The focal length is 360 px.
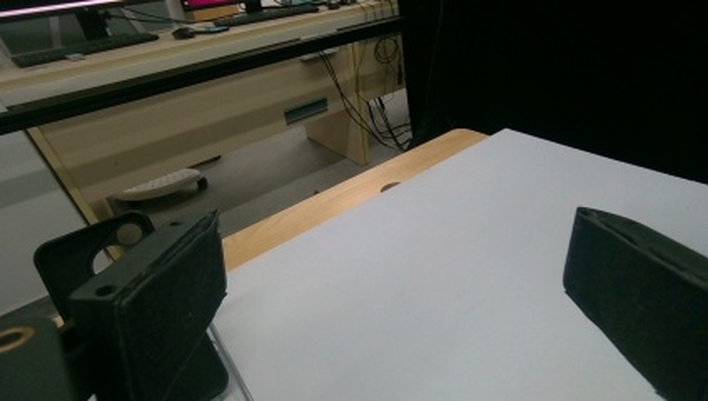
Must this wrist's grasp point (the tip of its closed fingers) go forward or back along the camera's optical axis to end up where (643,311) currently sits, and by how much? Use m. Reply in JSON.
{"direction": "back", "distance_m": 0.044}

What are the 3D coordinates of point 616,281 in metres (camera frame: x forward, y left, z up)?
(0.075, -0.055, -0.017)

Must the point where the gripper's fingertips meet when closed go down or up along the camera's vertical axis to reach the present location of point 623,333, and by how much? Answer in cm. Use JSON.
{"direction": "down", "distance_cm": 2.0}

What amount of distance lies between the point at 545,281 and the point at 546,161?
0.25 metres

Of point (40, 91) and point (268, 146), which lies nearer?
point (40, 91)

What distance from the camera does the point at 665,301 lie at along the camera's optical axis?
65 millimetres

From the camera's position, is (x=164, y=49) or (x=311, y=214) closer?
(x=311, y=214)

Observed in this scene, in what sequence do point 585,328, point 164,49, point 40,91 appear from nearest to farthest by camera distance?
point 585,328, point 40,91, point 164,49

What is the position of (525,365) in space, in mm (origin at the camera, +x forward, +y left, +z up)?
(291, -137, -133)

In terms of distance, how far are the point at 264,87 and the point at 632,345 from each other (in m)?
1.48

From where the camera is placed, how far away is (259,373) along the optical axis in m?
0.31

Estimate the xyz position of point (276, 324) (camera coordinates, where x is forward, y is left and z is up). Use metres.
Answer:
(0.353, 0.077, -0.121)

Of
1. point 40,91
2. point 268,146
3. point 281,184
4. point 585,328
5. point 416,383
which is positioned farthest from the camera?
point 268,146

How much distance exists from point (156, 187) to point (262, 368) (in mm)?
1651

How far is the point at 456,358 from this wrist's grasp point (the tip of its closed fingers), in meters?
0.24

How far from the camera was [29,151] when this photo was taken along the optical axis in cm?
104.9

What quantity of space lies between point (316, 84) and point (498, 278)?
133.9 cm

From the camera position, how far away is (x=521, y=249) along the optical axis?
1.310 feet

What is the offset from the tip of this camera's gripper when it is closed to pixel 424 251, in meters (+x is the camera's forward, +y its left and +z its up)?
(0.301, -0.070, -0.051)

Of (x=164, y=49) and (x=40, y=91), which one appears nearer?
(x=40, y=91)

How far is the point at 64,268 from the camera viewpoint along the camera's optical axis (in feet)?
0.88

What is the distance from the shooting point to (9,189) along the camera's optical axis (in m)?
1.05

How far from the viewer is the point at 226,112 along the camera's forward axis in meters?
1.37

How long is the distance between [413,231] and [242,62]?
2.695 ft

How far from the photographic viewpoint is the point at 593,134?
3.463 feet

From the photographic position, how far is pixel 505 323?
32.6 centimetres

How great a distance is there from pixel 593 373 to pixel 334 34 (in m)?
1.12
